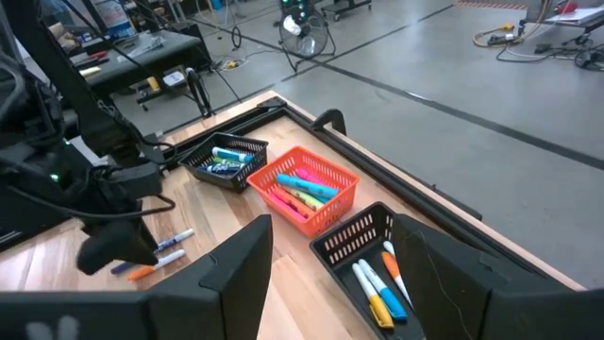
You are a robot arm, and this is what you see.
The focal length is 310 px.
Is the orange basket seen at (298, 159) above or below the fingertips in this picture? Above.
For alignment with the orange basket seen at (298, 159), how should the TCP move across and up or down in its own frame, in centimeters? 1.9 centimeters left, 11.6 centimeters down.
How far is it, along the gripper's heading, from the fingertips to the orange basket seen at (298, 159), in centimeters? 42.1 centimeters.
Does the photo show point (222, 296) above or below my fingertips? Below.
